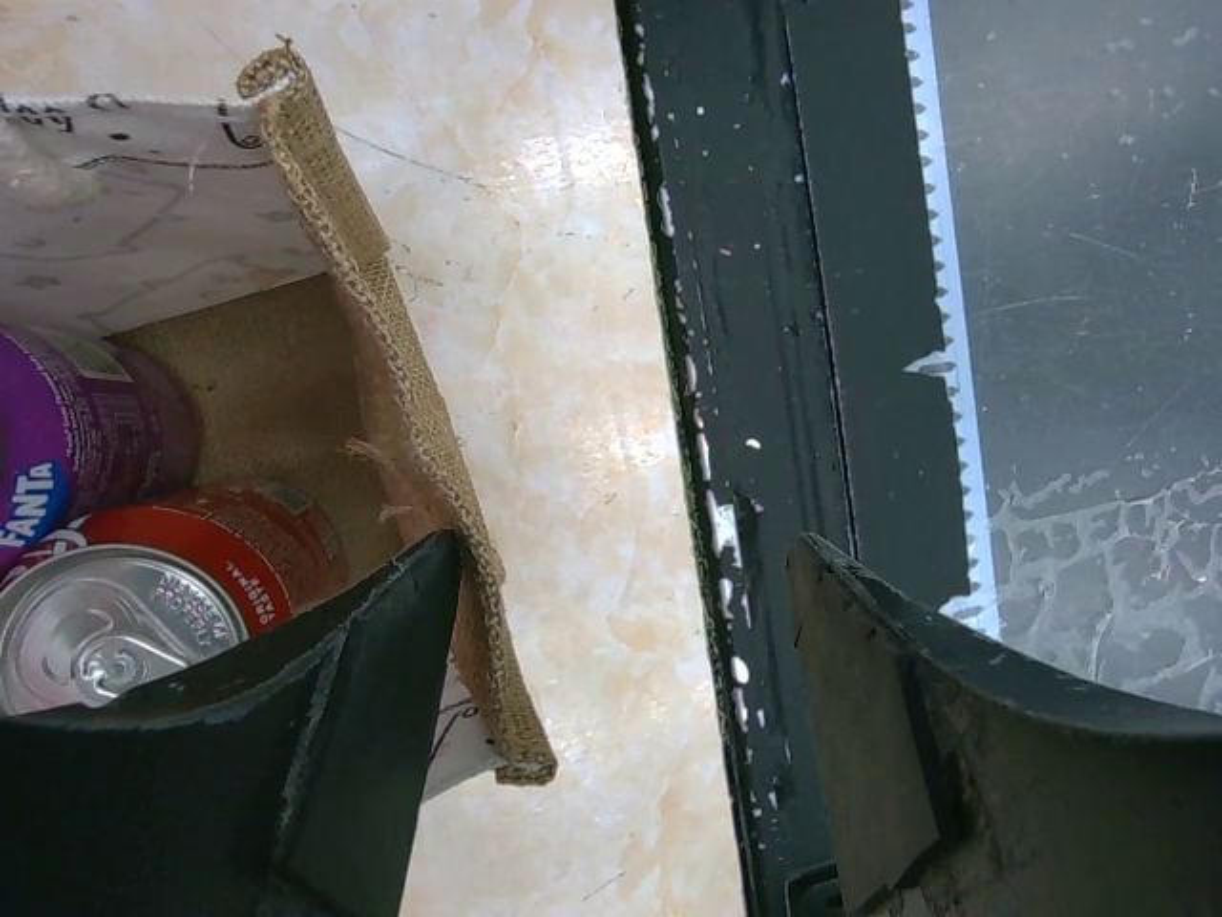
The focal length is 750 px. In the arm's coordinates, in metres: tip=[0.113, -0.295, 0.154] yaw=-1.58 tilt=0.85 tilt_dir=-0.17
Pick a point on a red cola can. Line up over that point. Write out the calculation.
Red cola can: pixel (134, 593)
Where the gripper would land: (567, 495)
Gap right in the image ≈ -0.101 m
Gap up in the image ≈ -0.009 m
Image right, in the arm's axes = (cos(yaw), sin(yaw)) = (cos(-1.58), sin(-1.58)) = (-0.009, -1.000)
Image up, in the arm's axes = (-sin(yaw), cos(yaw)) = (1.000, -0.009)
Move = gap right × image right + gap up × image up = -0.101 × (-0.009, -1.000) + (-0.009) × (1.000, -0.009) = (-0.008, 0.101) m
Target = tip + move = (0.113, -0.295) + (-0.008, 0.101) = (0.105, -0.194) m
Distance to move = √((-0.008)² + 0.101²) = 0.101 m
Lined up before moving (within 0.02 m)? 0.101 ≥ 0.02, so no
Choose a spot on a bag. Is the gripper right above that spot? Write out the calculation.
Bag: pixel (205, 234)
Where the gripper would land: (567, 495)
Gap right in the image ≈ -0.098 m
Gap up in the image ≈ 0.076 m
Image right, in the arm's axes = (cos(yaw), sin(yaw)) = (cos(-1.58), sin(-1.58)) = (-0.009, -1.000)
Image up, in the arm's axes = (-sin(yaw), cos(yaw)) = (1.000, -0.009)
Move = gap right × image right + gap up × image up = -0.098 × (-0.009, -1.000) + 0.076 × (1.000, -0.009) = (0.077, 0.097) m
Target = tip + move = (0.113, -0.295) + (0.077, 0.097) = (0.190, -0.198) m
Distance to move = √(0.077² + 0.097²) = 0.124 m
Lined up (within 0.02 m)? 0.124 ≥ 0.02, so no
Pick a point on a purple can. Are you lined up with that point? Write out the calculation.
Purple can: pixel (100, 430)
Where the gripper would land: (567, 495)
Gap right in the image ≈ -0.122 m
Gap up in the image ≈ 0.026 m
Image right, in the arm's axes = (cos(yaw), sin(yaw)) = (cos(-1.58), sin(-1.58)) = (-0.009, -1.000)
Image up, in the arm's axes = (-sin(yaw), cos(yaw)) = (1.000, -0.009)
Move = gap right × image right + gap up × image up = -0.122 × (-0.009, -1.000) + 0.026 × (1.000, -0.009) = (0.027, 0.122) m
Target = tip + move = (0.113, -0.295) + (0.027, 0.122) = (0.140, -0.173) m
Distance to move = √(0.027² + 0.122²) = 0.125 m
Lined up (within 0.02 m)? 0.125 ≥ 0.02, so no
